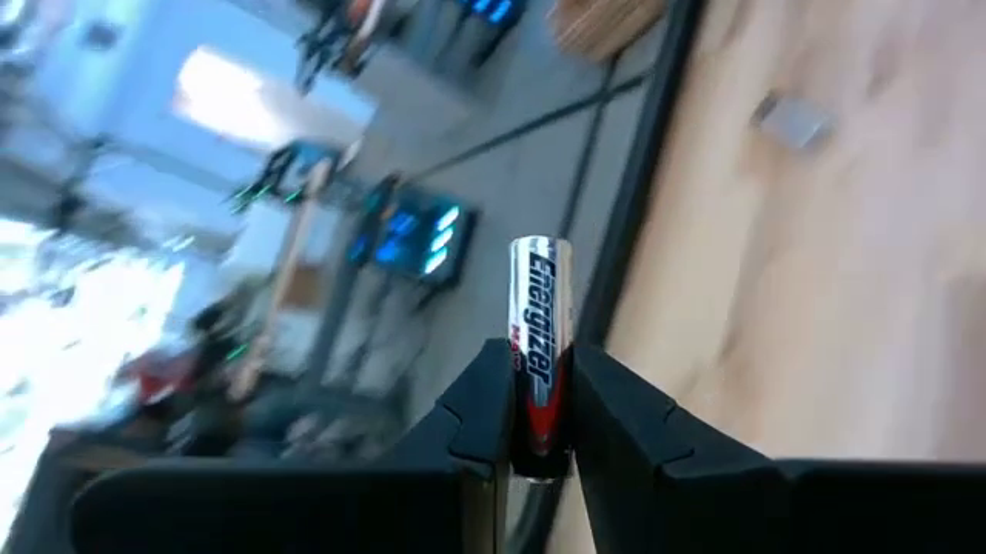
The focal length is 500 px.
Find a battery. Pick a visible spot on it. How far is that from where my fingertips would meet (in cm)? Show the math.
Where the fingertips would meet: at (544, 368), depth ≈ 11.0 cm
Battery: at (539, 330), depth ≈ 10.1 cm
Ahead = object depth - fingertip depth = 10.1 - 11.0 = -0.9 cm
Right of the fingertips ≈ -0.2 cm
Down from the fingertips ≈ -0.9 cm
Straight-line distance = sqrt(ahead^2 + right^2 + down^2) = sqrt((-0.9)^2 + (-0.2)^2 + (-0.9)^2) = 1.3 cm
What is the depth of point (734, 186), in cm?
33.3
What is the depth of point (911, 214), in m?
0.237
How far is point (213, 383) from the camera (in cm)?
259.9
